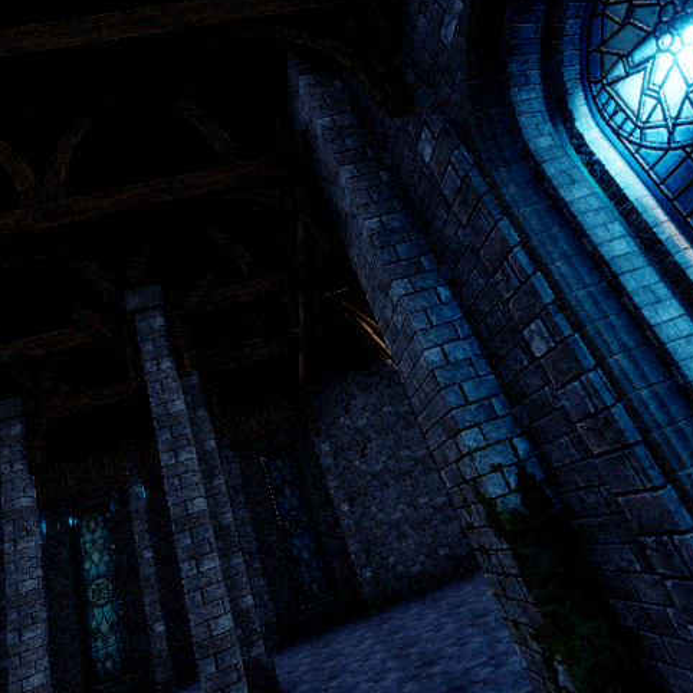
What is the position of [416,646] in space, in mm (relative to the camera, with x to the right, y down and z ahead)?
(1247, 5480, 8630)

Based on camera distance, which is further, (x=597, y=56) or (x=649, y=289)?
(x=597, y=56)

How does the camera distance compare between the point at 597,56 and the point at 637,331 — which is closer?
the point at 637,331

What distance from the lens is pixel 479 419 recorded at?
4.03m

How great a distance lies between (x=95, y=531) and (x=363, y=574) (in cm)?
833

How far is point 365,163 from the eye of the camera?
5108mm

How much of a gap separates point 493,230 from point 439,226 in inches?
38.7

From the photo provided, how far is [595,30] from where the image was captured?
2724 mm

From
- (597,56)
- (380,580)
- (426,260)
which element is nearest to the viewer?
(597,56)

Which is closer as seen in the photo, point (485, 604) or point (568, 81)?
point (568, 81)

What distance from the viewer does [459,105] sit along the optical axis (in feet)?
11.5

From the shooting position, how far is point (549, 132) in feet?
9.47

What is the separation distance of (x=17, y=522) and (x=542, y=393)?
10.5 metres

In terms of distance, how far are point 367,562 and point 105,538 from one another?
806 centimetres

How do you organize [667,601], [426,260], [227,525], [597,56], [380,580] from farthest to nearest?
[380,580] → [227,525] → [426,260] → [667,601] → [597,56]

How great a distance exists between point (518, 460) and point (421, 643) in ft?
21.6

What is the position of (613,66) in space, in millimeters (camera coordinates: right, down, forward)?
(1521, -1606, 2693)

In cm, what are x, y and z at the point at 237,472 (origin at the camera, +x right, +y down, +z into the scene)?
(-351, 401, 1462)

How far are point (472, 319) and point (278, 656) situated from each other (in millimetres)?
11705

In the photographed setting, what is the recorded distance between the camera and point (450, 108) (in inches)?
143

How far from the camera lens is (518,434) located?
4.00m

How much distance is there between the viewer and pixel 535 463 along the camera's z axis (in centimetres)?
391

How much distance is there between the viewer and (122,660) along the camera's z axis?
12.8 metres
